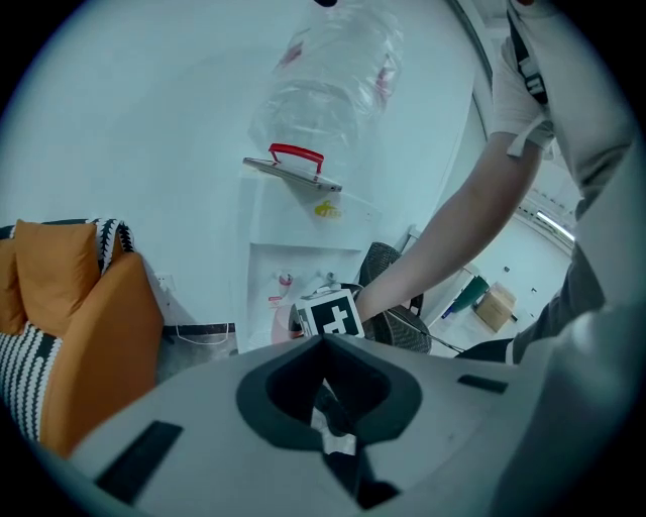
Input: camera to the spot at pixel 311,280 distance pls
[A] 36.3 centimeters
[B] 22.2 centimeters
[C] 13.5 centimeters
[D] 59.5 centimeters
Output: A
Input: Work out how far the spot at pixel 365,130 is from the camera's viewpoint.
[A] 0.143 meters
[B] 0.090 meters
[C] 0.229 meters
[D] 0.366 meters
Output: C
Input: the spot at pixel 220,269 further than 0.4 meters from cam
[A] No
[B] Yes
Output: B
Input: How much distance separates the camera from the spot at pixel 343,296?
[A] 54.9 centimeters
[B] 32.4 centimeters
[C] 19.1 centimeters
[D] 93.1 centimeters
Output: C
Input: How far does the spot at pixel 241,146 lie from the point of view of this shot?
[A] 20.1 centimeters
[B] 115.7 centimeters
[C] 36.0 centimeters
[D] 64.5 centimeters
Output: C
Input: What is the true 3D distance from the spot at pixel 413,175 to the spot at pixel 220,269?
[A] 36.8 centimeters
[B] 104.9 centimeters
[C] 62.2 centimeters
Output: B
